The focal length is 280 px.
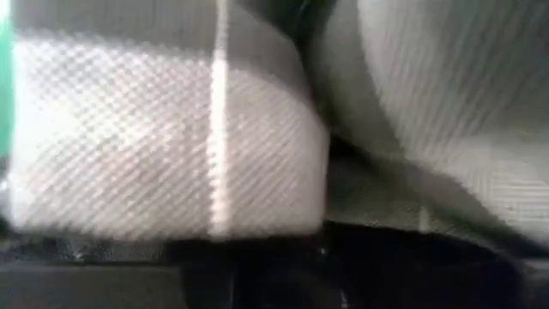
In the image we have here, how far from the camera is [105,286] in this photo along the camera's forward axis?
0.120 ft

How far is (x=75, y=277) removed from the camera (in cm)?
3.6
